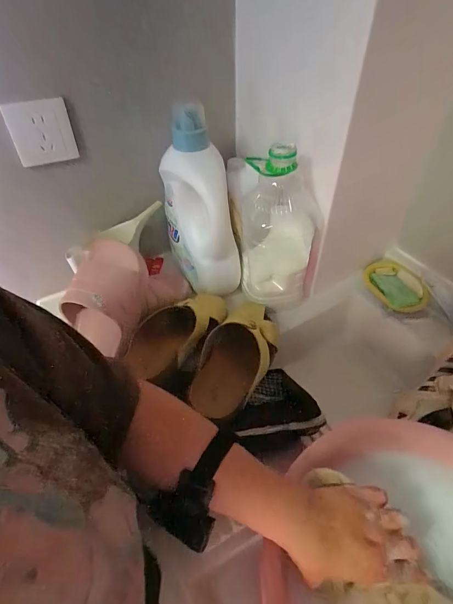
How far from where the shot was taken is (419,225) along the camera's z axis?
86.2 cm

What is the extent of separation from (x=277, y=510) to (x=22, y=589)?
0.24 m

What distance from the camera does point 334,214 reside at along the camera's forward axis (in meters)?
0.85

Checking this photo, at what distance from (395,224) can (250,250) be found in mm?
468

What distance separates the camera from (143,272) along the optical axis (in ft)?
1.87

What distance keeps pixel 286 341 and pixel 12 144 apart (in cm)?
58.9

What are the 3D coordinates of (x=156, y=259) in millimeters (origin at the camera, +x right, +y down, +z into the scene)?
(-153, -92, 747)

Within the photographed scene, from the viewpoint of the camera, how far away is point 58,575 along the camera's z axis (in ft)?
0.60

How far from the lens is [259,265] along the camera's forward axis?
0.59m

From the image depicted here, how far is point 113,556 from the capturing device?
215 millimetres

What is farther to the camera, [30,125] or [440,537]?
[30,125]

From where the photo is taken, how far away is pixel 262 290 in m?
0.61

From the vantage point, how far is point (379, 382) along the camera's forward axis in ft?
2.15

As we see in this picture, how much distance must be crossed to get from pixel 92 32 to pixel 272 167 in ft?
0.90

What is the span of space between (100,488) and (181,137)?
1.696 ft

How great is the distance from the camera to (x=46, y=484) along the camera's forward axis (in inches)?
8.09

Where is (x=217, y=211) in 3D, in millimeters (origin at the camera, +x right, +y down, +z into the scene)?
(-15, -154, 586)

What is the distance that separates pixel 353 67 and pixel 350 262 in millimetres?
635

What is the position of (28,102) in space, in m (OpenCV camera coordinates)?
(-0.277, -0.279, 0.480)

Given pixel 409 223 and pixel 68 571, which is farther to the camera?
pixel 409 223

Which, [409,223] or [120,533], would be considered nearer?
[120,533]

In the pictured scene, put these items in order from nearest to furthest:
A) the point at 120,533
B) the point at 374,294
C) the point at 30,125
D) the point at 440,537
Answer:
the point at 120,533, the point at 440,537, the point at 30,125, the point at 374,294

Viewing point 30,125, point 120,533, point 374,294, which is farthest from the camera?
point 374,294
